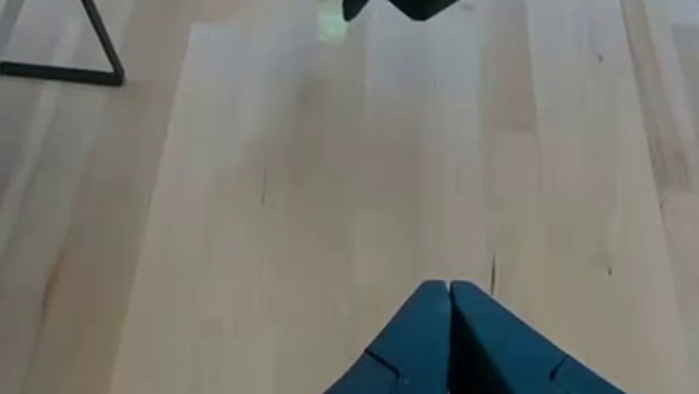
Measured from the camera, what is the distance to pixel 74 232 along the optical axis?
1.307ft

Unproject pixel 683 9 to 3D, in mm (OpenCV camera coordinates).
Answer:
(321, -180, 538)

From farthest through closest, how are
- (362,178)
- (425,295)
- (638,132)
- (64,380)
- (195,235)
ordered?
1. (638,132)
2. (362,178)
3. (195,235)
4. (64,380)
5. (425,295)

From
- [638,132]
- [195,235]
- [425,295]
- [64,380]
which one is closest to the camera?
[425,295]

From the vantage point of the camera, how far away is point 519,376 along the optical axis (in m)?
0.066

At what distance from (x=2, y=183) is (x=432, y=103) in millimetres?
311

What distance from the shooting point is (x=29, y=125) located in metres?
0.431

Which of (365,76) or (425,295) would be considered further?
(365,76)

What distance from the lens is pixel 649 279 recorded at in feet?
1.353

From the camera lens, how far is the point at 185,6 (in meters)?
0.489

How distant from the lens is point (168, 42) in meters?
0.472

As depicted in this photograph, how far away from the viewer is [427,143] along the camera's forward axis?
448 mm

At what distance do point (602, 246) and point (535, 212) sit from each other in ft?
0.182

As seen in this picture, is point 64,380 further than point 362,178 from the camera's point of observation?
No

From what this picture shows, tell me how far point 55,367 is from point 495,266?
289 millimetres

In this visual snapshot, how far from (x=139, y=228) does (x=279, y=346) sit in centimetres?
12.4

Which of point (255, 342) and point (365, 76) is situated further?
point (365, 76)

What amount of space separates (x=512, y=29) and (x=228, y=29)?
0.241 metres

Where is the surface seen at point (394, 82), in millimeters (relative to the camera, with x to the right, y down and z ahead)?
(37, -92, 471)

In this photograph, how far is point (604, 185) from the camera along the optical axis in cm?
44.4

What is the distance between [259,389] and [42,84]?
0.908 ft

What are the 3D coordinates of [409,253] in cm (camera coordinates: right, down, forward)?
(4.2, 4.0, 40.8)

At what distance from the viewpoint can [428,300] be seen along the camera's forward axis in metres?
0.092
